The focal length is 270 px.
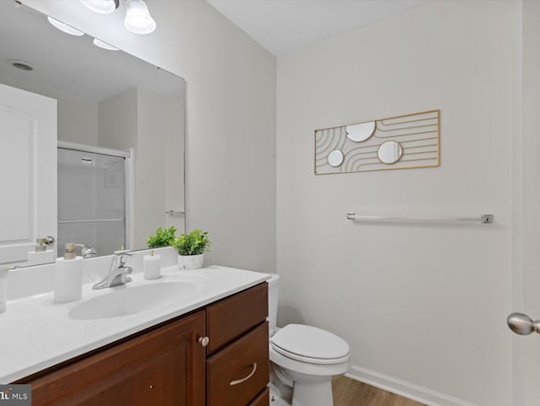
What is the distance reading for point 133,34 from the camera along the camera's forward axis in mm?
1265

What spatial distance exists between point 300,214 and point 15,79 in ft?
5.68

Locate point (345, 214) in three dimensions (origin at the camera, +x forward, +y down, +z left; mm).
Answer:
(1959, 81, -540)

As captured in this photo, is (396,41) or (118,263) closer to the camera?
(118,263)

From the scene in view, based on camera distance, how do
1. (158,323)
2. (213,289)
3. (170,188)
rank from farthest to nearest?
(170,188), (213,289), (158,323)

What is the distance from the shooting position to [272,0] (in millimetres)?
1646

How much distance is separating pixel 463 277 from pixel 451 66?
4.03ft

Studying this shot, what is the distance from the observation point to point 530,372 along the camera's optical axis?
1.32 metres

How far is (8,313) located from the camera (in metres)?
0.80

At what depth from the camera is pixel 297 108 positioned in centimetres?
217

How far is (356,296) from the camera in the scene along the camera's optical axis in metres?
1.92

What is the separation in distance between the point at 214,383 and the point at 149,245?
71 centimetres

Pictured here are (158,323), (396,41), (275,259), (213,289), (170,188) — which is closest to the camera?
(158,323)

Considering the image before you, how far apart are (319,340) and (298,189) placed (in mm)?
1080

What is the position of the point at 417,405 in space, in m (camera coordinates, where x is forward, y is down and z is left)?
(1.65, 1.21, -0.88)

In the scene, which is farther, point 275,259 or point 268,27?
point 275,259

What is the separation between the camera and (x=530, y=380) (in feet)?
4.33

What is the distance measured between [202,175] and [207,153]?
0.14 meters

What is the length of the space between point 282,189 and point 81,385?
1.80 metres

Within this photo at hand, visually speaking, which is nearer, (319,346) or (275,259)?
(319,346)

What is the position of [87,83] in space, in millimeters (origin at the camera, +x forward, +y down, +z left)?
(1150, -501, 763)

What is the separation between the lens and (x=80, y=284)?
934mm

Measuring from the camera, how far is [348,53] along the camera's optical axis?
1945mm
